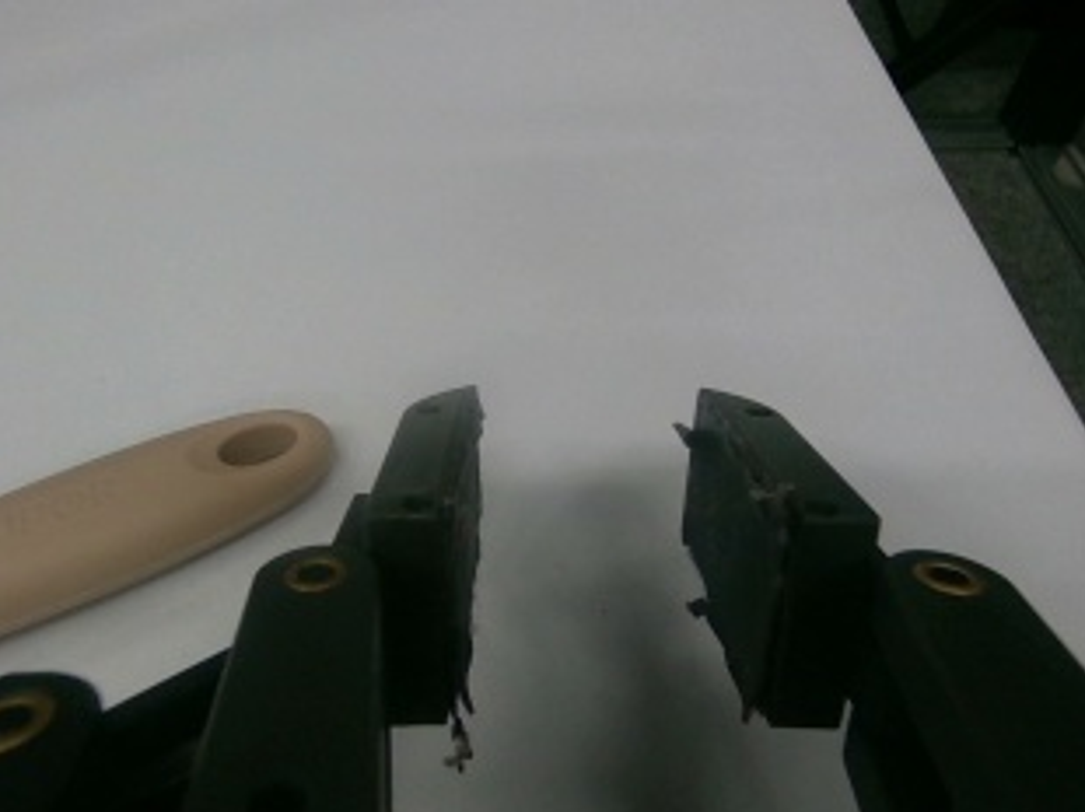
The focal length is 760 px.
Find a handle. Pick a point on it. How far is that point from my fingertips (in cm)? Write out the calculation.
Where the fingertips would meet: pixel (569, 463), depth ≈ 11.2 cm
Handle: pixel (64, 540), depth ≈ 11.2 cm
Forward = object depth - fingertip depth = 11.2 - 11.2 = 0.0 cm
Right of the fingertips ≈ -7.5 cm
Down from the fingertips ≈ 1.1 cm
Total distance = √(forward² + right² + down²) = √(0.0² + (-7.5)² + 1.1²) = 7.6 cm
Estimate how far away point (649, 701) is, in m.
0.110
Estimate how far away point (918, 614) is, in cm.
6.3
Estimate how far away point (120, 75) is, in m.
0.220
